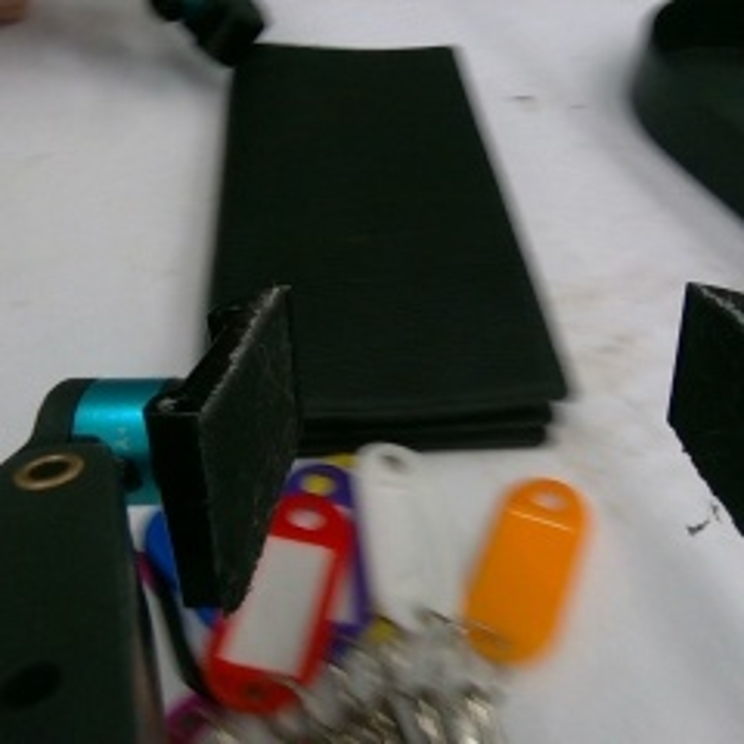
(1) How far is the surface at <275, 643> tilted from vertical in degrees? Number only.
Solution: 83
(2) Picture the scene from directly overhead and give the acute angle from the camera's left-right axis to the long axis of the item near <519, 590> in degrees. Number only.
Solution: 66
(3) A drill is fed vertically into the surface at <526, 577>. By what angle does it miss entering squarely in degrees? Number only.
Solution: 2
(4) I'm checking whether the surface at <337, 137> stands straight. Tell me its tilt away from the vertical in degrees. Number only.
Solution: 88
